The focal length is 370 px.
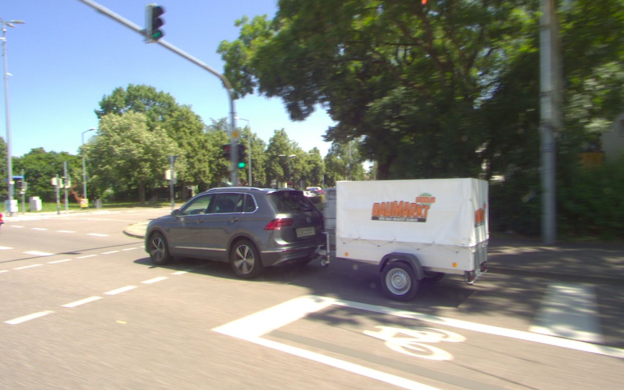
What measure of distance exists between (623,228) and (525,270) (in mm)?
3676

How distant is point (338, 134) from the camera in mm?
36544

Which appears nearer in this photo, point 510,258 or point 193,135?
point 510,258

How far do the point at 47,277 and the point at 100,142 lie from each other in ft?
142

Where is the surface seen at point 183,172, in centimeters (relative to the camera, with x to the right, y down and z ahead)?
(-1711, -293, 5042)

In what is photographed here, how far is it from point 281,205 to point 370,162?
9.25 meters

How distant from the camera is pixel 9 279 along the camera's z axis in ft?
23.3

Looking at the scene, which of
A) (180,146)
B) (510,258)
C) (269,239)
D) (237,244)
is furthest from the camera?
(180,146)

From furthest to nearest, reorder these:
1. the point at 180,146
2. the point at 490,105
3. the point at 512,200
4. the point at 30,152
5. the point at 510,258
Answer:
the point at 30,152 > the point at 180,146 > the point at 490,105 > the point at 512,200 > the point at 510,258

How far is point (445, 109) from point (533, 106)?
2484 millimetres

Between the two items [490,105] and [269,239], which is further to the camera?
[490,105]

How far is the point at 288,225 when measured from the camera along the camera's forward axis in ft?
20.9

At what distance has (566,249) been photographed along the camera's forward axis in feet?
27.4

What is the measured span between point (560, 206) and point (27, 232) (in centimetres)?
2006

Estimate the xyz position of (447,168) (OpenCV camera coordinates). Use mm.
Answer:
(4214, -790, 11501)

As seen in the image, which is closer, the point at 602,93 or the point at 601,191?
the point at 601,191

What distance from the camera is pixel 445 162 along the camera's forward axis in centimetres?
1134

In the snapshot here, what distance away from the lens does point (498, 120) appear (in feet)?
34.7

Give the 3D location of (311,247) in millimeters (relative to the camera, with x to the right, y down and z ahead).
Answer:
(-4, 884, 6541)

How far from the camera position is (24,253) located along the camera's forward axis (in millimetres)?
10337

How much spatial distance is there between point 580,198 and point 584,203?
0.66ft

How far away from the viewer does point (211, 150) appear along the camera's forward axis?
6216 cm

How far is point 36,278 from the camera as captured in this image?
7077mm
